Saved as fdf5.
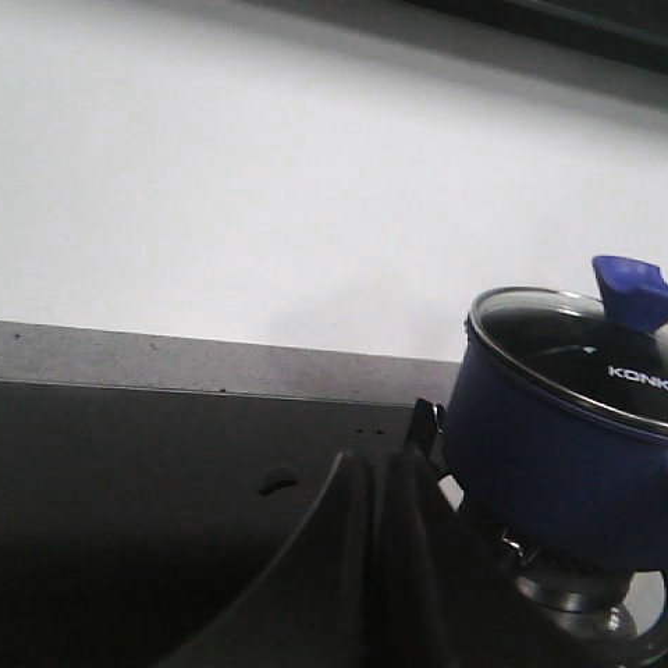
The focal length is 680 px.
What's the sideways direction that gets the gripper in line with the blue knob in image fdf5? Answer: right
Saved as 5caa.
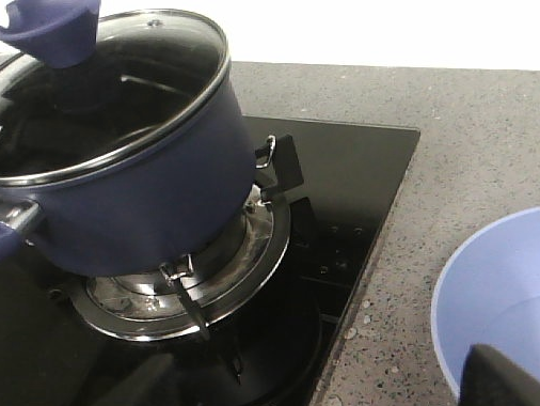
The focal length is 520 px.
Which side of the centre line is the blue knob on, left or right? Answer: left
